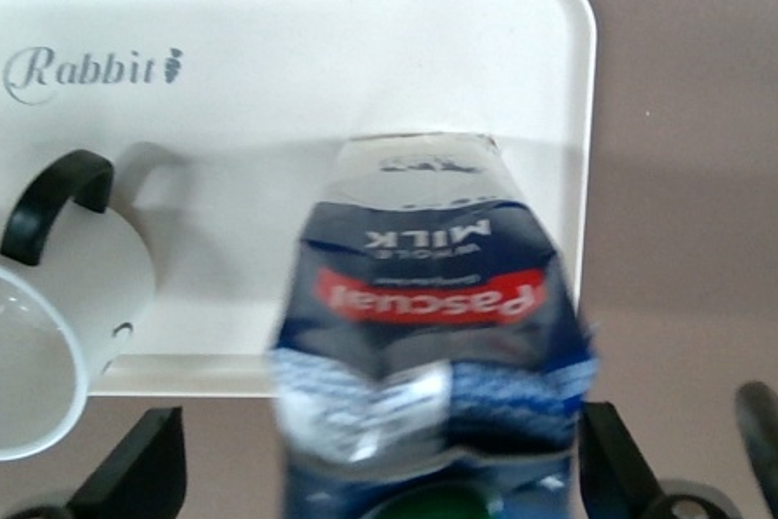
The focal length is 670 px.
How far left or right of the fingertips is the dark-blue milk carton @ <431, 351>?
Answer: Right 1.2 centimetres
